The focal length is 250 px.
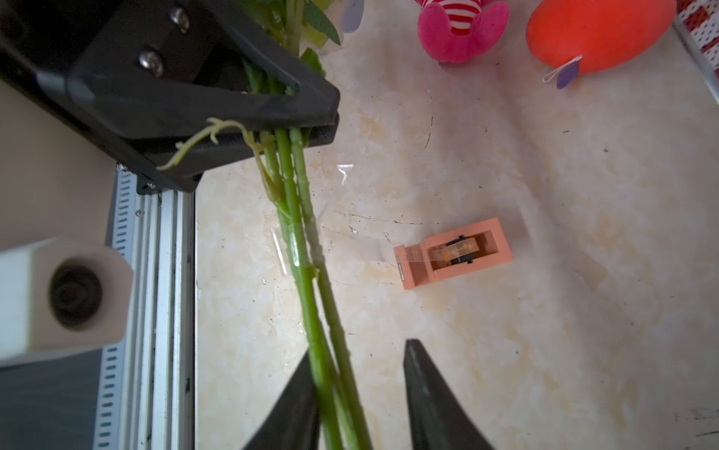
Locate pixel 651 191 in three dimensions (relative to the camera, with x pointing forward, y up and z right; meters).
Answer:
(0.292, 0.032, 0.337)

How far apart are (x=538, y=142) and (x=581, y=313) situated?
199 mm

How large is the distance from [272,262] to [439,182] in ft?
0.847

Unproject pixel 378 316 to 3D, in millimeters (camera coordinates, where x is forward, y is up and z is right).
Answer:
(319, -112, 21)

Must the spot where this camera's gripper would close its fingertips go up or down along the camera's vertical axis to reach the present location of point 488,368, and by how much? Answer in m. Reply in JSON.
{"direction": "down", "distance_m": 0.104}

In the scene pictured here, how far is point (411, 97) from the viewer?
1.248ft

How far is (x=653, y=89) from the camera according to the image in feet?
1.038

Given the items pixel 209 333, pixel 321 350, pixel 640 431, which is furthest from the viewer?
pixel 209 333

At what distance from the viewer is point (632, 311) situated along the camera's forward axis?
27.0 cm

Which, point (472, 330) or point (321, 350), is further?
point (472, 330)

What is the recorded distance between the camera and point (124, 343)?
37.4cm

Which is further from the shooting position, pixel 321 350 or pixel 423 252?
pixel 423 252

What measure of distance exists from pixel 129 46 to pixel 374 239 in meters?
0.285

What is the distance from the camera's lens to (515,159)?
33.0cm

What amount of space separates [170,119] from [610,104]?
0.465 meters

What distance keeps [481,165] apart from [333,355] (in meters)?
0.325

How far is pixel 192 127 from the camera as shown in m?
0.099

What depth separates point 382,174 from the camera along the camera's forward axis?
1.185 ft

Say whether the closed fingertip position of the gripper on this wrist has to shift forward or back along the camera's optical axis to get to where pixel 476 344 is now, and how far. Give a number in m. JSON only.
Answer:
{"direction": "forward", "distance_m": 0.196}

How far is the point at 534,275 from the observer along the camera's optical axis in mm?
296

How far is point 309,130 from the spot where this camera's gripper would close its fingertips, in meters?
0.093

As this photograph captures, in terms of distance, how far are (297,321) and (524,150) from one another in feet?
1.204

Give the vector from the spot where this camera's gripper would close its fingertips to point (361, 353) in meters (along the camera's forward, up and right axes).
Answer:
(0.217, -0.102, -0.001)

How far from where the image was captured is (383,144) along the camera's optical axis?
0.372 m

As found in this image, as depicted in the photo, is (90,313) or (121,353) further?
(121,353)

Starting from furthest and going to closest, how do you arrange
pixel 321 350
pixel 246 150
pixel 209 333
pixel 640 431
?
pixel 209 333 > pixel 640 431 > pixel 246 150 > pixel 321 350

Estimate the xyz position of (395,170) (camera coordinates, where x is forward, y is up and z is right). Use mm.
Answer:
(359, 67, 48)
